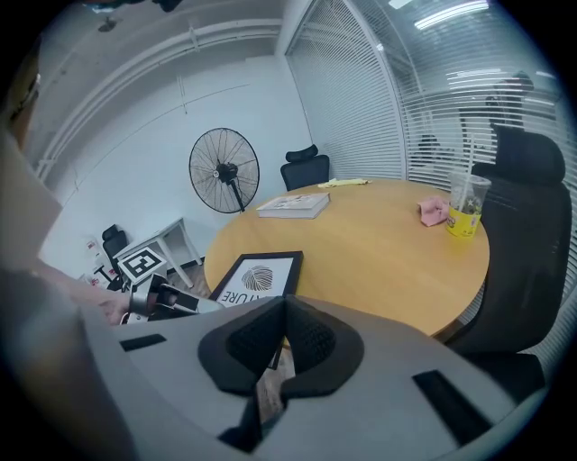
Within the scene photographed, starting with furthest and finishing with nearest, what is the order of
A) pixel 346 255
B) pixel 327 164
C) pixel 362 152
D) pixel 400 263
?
pixel 327 164
pixel 362 152
pixel 346 255
pixel 400 263

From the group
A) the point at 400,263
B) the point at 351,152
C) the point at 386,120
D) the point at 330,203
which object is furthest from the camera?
the point at 351,152

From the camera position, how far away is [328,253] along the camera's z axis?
0.27 meters

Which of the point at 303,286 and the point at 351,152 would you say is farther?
the point at 351,152

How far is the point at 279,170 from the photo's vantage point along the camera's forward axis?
1.63 meters

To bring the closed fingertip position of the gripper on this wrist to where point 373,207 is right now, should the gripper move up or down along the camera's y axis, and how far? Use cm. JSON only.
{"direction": "up", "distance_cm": 11.7}

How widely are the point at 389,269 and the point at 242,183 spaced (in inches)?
50.48

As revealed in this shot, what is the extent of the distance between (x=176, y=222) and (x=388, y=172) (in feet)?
7.21

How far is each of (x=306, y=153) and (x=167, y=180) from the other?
70.39 inches

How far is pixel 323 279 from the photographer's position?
0.704 feet

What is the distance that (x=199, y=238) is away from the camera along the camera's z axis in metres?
1.75

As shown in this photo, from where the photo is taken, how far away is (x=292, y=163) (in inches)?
55.10

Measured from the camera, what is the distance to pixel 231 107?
1283mm

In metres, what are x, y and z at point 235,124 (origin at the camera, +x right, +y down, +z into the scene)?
(-0.628, -1.248, 1.369)

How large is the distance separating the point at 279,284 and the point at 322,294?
7.2 centimetres

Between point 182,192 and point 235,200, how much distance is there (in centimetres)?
88.0

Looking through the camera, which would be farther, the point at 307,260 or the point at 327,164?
the point at 327,164

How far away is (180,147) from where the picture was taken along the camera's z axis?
1.31 m

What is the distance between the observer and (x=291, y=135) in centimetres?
148.5

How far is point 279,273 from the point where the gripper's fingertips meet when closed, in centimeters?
13.9

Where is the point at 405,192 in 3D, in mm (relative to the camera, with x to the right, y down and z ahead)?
(482, -144, 448)

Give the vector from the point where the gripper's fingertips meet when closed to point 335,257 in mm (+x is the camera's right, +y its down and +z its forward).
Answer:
(101, 5, 148)

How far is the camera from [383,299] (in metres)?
0.15

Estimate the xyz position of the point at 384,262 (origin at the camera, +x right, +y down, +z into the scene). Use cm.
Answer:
(16.8, 6.1, 20.4)

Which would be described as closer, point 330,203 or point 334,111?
point 330,203

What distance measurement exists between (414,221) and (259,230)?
0.47 m

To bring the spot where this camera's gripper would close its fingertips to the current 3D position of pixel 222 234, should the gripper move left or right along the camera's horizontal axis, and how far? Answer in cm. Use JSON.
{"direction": "left", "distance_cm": 26.3}
